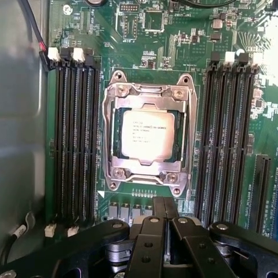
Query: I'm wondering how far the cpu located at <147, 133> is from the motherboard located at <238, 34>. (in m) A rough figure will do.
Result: 0.11 m
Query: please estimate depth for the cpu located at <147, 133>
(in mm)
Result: 188 mm
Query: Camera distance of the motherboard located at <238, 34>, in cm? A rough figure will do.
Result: 18 cm
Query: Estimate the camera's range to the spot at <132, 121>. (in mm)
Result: 189 mm
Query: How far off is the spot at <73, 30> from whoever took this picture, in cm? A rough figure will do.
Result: 20 cm
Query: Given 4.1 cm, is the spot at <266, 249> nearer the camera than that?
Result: nope
